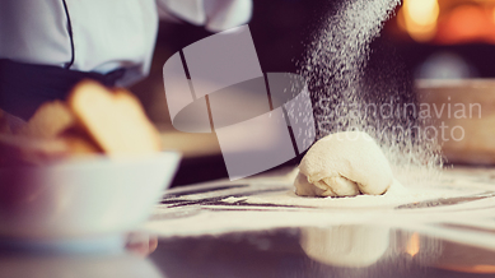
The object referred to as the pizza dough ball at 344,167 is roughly 12 centimeters long.
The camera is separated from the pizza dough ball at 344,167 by 110 centimeters.
